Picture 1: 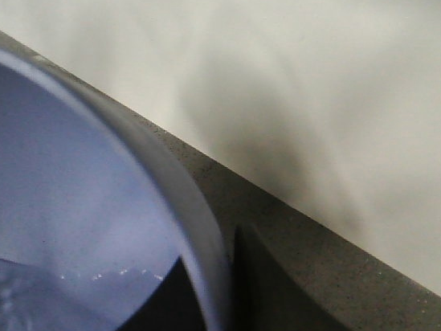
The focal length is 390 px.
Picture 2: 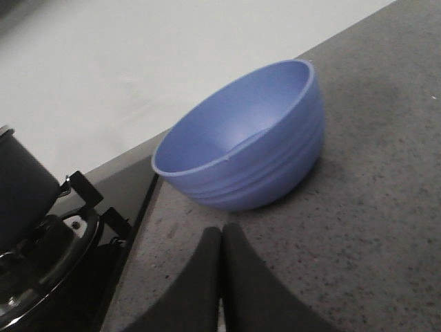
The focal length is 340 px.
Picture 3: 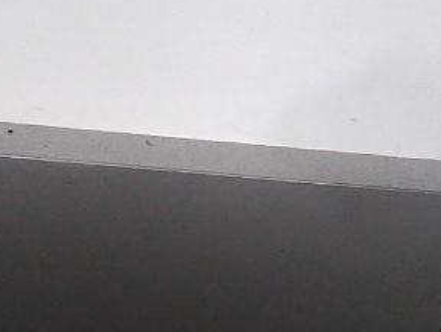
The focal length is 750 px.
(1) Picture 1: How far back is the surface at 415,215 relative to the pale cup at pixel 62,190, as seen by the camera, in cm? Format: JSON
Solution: {"estimate_cm": 14.3}
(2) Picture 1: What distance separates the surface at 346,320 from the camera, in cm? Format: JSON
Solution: {"estimate_cm": 32.9}
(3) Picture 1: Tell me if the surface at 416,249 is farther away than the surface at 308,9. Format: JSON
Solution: {"estimate": true}
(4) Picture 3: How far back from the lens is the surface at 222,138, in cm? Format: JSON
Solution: {"estimate_cm": 57.8}
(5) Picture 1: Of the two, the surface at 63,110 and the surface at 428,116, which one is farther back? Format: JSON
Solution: {"estimate": "surface at 428,116"}
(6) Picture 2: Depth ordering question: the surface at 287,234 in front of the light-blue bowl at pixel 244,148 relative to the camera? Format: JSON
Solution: {"estimate": false}
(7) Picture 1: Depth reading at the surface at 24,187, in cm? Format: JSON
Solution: {"estimate_cm": 15.8}
